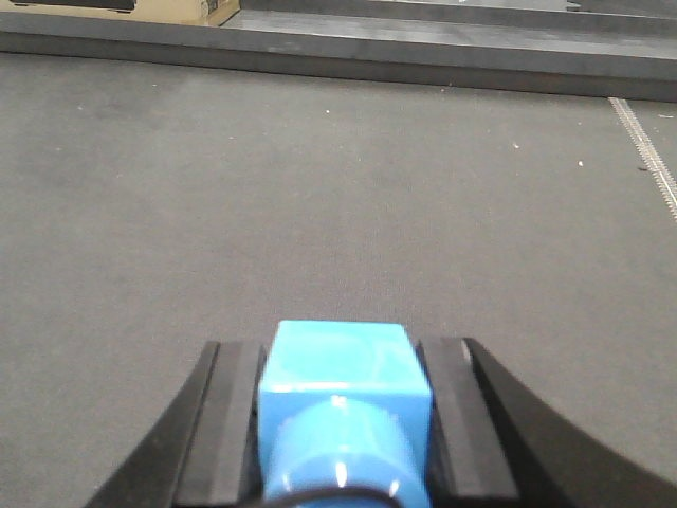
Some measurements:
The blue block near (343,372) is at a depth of 10 centimeters.
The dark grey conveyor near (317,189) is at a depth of 72 centimeters.
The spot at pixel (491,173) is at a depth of 76 centimeters.
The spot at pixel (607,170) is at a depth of 77 centimeters.
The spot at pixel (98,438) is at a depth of 45 centimeters.
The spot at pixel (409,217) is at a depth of 68 centimeters.
